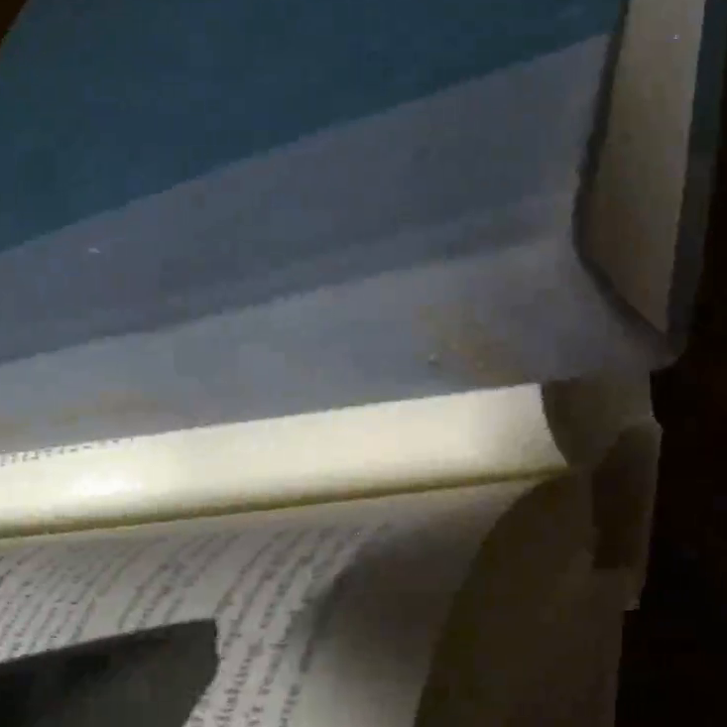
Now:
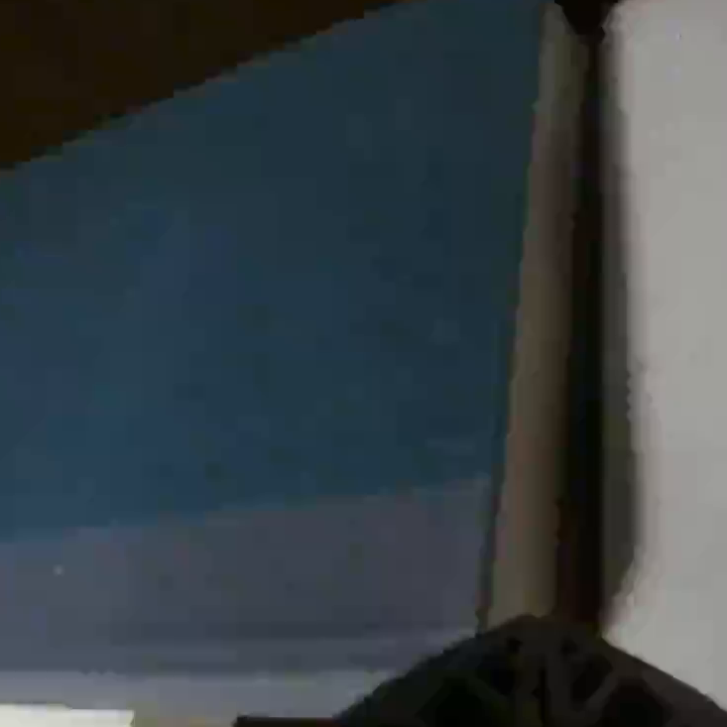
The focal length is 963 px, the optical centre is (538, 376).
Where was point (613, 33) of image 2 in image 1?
out of view
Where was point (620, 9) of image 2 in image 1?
out of view
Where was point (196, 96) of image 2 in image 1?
out of view
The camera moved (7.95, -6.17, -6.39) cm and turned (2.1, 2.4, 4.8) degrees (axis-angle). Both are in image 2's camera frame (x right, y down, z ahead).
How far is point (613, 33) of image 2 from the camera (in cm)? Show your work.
In image 1: out of view, so can't triangulate
Estimated depth ≈ 21.2 cm
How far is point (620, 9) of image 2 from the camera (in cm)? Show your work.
In image 1: out of view, so can't triangulate
Estimated depth ≈ 21.4 cm
